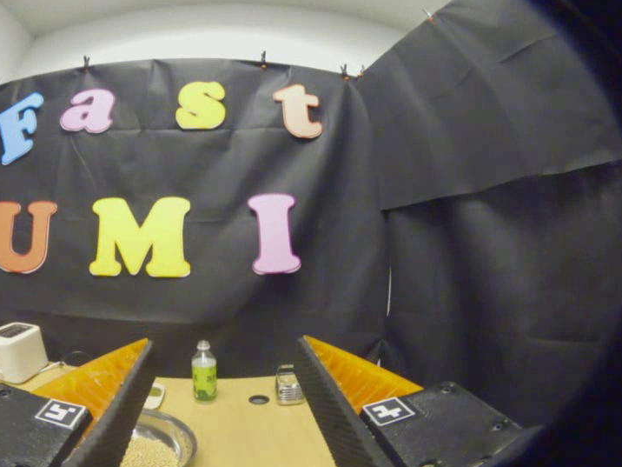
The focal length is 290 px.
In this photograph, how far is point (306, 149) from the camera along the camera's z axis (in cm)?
105.0

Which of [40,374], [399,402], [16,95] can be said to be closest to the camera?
[399,402]

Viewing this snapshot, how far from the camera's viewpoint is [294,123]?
1.052 meters

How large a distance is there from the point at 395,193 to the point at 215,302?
78.8cm

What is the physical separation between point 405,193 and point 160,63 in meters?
1.200

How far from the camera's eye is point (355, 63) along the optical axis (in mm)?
1368

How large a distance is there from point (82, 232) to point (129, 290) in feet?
0.942

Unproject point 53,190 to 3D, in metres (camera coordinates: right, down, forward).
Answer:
(-0.867, -0.180, 0.645)

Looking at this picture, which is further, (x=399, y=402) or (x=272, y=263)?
(x=272, y=263)

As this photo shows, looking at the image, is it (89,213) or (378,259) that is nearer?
(89,213)

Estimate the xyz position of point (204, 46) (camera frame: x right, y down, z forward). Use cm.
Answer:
(-44.3, -110.8, 106.5)

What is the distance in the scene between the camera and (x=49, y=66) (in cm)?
61.2

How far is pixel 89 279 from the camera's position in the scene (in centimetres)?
69.9

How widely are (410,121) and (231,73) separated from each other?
78.4 centimetres

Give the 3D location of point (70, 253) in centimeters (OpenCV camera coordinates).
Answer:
(-78.7, 7.9, 67.3)

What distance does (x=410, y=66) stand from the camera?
86.4cm

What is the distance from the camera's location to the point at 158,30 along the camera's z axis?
955 millimetres

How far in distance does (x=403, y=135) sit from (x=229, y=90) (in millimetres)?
728

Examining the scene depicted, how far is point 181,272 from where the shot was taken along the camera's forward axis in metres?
0.840

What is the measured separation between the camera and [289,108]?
1061 mm

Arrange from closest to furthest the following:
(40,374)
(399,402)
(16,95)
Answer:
1. (399,402)
2. (40,374)
3. (16,95)

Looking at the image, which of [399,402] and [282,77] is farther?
[282,77]

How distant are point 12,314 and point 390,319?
1.412 meters
